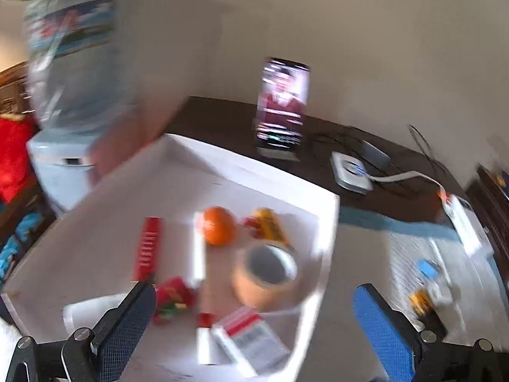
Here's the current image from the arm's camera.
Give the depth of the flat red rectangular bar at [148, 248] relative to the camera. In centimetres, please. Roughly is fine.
22 centimetres
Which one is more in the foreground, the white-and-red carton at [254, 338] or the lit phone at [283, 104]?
the white-and-red carton
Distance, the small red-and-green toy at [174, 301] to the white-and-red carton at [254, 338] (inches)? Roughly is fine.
3 inches
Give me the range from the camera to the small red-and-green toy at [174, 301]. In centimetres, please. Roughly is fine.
17 centimetres
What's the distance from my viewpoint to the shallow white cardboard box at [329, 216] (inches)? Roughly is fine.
11 inches
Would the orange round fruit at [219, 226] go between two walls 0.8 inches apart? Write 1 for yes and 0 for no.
0
